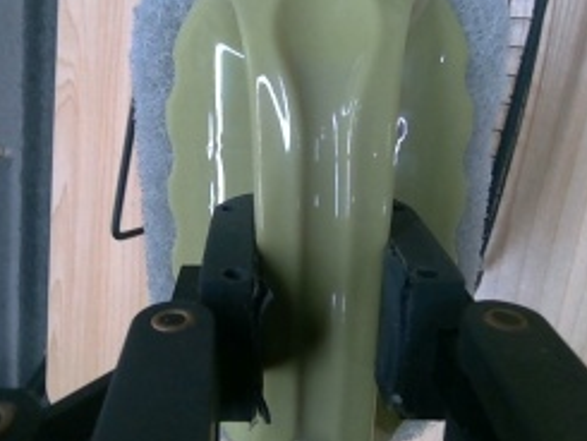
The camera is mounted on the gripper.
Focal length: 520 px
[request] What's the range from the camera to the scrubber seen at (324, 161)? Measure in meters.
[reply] 0.082
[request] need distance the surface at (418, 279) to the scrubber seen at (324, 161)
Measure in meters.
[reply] 0.023
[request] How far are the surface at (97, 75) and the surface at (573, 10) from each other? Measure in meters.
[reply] 0.302
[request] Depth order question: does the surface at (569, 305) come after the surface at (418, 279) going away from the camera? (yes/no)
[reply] yes
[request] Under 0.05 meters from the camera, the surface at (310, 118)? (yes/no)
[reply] no
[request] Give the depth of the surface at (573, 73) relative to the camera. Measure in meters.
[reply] 0.245
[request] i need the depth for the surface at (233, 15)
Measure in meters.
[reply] 0.085
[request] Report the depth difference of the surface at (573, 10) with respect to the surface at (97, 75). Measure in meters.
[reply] -0.132
